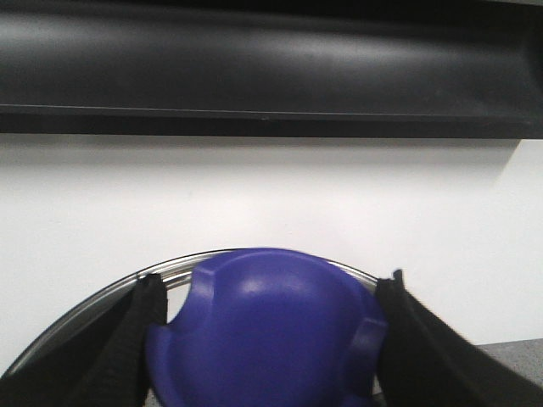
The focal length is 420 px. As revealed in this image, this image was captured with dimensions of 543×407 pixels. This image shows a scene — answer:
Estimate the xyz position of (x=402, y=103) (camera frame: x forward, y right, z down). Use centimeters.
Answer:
(38.3, 11.9, -7.6)

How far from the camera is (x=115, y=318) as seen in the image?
0.284 feet

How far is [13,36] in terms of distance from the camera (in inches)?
12.48

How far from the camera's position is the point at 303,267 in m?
0.120

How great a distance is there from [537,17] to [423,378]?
449mm

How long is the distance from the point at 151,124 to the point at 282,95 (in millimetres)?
111

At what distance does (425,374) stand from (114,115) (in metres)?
0.296

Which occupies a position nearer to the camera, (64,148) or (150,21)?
(150,21)

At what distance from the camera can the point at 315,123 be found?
0.357m

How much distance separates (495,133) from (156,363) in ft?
1.326

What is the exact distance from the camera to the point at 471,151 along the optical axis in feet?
1.553

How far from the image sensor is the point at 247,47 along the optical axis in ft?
1.161

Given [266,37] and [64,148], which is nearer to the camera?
[266,37]

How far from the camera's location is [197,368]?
0.316 ft

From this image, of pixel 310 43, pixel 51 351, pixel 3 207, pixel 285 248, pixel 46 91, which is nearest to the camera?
pixel 51 351

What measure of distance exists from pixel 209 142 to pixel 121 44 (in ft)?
0.389

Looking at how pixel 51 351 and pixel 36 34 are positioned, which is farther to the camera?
pixel 36 34

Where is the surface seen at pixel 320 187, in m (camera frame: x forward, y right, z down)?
(0.450, 0.052, 0.001)

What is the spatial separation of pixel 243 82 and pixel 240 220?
0.153 metres

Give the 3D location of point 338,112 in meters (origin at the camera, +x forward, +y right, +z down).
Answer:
(0.366, 0.059, -0.065)

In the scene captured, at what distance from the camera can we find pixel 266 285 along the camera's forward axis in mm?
115

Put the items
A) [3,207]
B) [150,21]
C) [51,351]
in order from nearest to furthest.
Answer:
[51,351], [150,21], [3,207]

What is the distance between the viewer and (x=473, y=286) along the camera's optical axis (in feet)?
1.749
